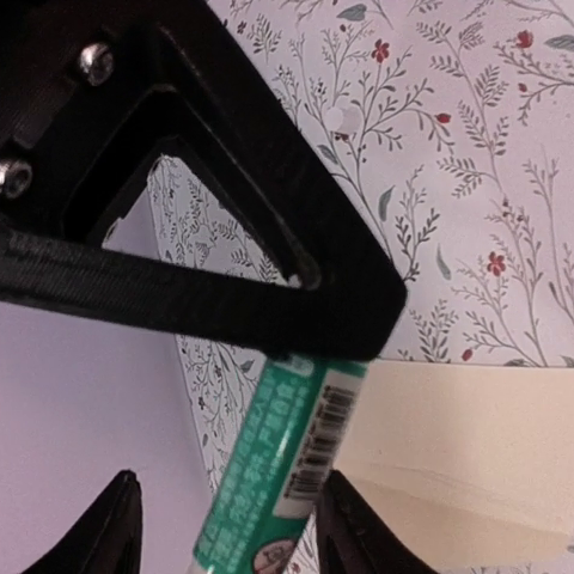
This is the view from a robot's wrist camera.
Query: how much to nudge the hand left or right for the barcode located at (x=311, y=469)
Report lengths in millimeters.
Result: 14 mm to the right.
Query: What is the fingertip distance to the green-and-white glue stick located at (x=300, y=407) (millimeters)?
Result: 44 mm.
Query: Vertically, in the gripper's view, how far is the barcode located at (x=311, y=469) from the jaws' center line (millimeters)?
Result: 30 mm up.
